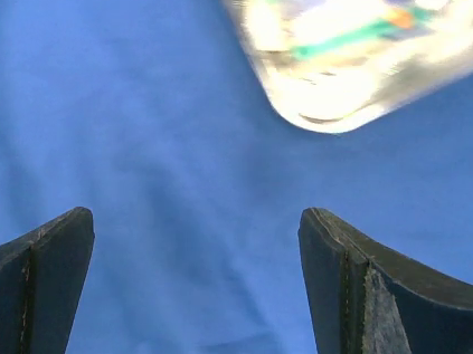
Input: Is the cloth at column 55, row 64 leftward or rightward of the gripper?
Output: left
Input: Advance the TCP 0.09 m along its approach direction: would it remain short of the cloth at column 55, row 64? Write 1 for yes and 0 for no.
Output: 1
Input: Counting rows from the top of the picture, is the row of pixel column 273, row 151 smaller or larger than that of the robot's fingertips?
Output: smaller
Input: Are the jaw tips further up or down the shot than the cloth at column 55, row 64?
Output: down
